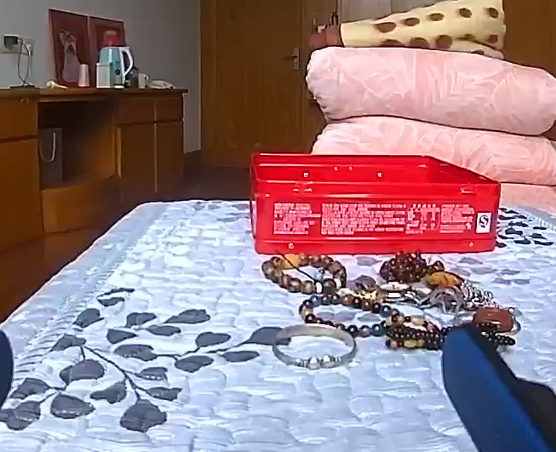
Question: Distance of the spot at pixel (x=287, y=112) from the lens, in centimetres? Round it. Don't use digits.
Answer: four hundred thirty centimetres

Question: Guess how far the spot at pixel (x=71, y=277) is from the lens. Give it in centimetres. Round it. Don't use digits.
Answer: forty centimetres

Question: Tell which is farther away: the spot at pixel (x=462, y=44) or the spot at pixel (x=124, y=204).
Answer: the spot at pixel (x=124, y=204)

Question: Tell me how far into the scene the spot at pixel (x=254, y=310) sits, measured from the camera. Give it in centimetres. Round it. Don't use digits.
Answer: thirty-six centimetres

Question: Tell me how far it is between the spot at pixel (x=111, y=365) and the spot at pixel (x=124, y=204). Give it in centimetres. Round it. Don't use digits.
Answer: two hundred forty-six centimetres

